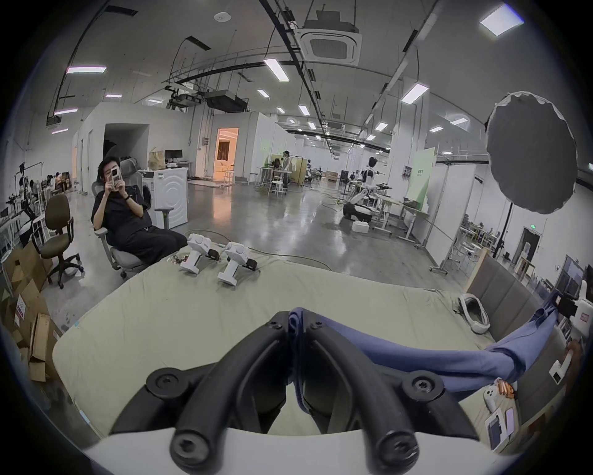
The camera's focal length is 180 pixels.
### ok so the point at (360,250) and the point at (287,218), which one is further away from the camera in this shot
the point at (287,218)

### is the point at (285,240) further away than 500 cm from cam
no

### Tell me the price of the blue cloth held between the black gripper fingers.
Can't tell from the photo.

### What's the range from the camera to the white washing machine at pixel (170,195)? Measure in centimetres.
approximately 188 cm

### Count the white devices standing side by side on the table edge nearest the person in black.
There are two white devices.

### Please report the distance between the lens and the point at (279,119). Measure in centimetres.
approximately 647 cm

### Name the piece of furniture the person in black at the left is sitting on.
An office chair.

